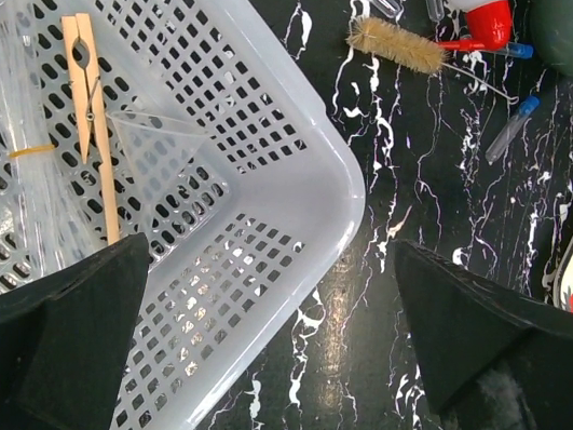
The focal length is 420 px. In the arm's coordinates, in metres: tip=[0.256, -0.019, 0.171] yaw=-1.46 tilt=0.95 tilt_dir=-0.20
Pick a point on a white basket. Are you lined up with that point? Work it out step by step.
White basket: pixel (263, 210)
Going straight down, the gripper lands at: (189, 224)
Gap right in the picture ≈ 0.043 m
Gap up in the picture ≈ 0.011 m
Picture right, in the arm's axes = (cos(yaw), sin(yaw)) = (cos(-1.46), sin(-1.46)) = (0.111, -0.994)
Picture up, in the arm's axes = (-sin(yaw), cos(yaw)) = (0.994, 0.111)
Move = gap right × picture right + gap up × picture up = 0.043 × (0.111, -0.994) + 0.011 × (0.994, 0.111) = (0.016, -0.042) m
Goal = tip + move = (0.256, -0.019) + (0.016, -0.042) = (0.272, -0.061) m
Distance to move = √(0.016² + (-0.042)²) = 0.045 m
Lined up (within 0.02 m)? 0.045 ≥ 0.02, so no
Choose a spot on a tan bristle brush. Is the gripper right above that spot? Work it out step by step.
Tan bristle brush: pixel (377, 37)
Going straight down, the gripper lands at: (189, 224)
Gap right in the picture ≈ 0.145 m
Gap up in the picture ≈ 0.150 m
Picture right, in the arm's axes = (cos(yaw), sin(yaw)) = (cos(-1.46), sin(-1.46)) = (0.111, -0.994)
Picture up, in the arm's axes = (-sin(yaw), cos(yaw)) = (0.994, 0.111)
Move = gap right × picture right + gap up × picture up = 0.145 × (0.111, -0.994) + 0.150 × (0.994, 0.111) = (0.165, -0.127) m
Goal = tip + move = (0.256, -0.019) + (0.165, -0.127) = (0.421, -0.146) m
Distance to move = √(0.165² + (-0.127)²) = 0.208 m
Lined up (within 0.02 m)? 0.208 ≥ 0.02, so no
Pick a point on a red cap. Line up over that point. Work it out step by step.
Red cap: pixel (489, 22)
Going straight down, the gripper lands at: (189, 224)
Gap right in the picture ≈ 0.247 m
Gap up in the picture ≈ 0.173 m
Picture right, in the arm's axes = (cos(yaw), sin(yaw)) = (cos(-1.46), sin(-1.46)) = (0.111, -0.994)
Picture up, in the arm's axes = (-sin(yaw), cos(yaw)) = (0.994, 0.111)
Move = gap right × picture right + gap up × picture up = 0.247 × (0.111, -0.994) + 0.173 × (0.994, 0.111) = (0.199, -0.226) m
Goal = tip + move = (0.256, -0.019) + (0.199, -0.226) = (0.455, -0.245) m
Distance to move = √(0.199² + (-0.226)²) = 0.301 m
Already lined up (within 0.02 m)? 0.301 ≥ 0.02, so no
